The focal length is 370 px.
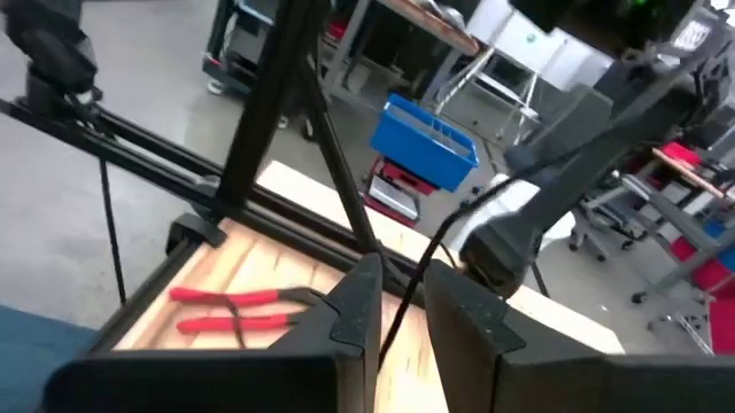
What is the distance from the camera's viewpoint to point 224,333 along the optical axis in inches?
14.53

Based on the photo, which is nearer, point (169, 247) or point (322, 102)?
point (322, 102)

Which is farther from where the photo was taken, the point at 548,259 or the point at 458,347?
the point at 548,259

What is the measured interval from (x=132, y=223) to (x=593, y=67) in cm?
464.2

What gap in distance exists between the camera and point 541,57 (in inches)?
163.99

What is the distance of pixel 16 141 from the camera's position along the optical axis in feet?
4.45

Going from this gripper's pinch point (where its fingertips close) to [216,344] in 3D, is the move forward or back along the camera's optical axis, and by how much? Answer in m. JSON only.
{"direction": "forward", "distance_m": 0.247}

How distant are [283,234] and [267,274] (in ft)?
0.22

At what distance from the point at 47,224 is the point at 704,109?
159.8cm

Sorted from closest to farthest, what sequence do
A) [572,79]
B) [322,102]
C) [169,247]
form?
[322,102]
[169,247]
[572,79]

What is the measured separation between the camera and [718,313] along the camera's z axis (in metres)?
2.49

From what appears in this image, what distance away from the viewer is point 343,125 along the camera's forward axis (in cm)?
274.6

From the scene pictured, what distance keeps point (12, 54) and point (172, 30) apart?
1.18m

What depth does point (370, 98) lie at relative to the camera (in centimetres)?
266.1

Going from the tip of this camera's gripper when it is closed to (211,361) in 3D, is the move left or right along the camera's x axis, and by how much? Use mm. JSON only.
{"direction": "left", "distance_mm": 25}

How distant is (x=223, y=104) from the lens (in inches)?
88.33

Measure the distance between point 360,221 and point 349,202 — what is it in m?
0.03

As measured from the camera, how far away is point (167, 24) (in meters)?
2.76

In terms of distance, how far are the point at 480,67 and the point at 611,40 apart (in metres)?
4.61

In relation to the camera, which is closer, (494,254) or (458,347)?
(458,347)

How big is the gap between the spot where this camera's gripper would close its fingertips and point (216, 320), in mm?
318

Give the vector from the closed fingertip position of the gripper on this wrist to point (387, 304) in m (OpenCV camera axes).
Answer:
(0.014, 0.113, 0.399)

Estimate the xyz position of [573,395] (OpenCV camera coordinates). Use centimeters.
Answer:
(2.4, 2.2, 4.3)

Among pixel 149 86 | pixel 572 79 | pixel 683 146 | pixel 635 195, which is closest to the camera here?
pixel 149 86

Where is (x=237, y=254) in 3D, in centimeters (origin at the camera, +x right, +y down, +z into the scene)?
(-16.2, 5.6, 45.4)

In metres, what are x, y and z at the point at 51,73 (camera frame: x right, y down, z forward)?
(-0.360, -0.152, 0.416)

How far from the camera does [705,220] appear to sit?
9.412 feet
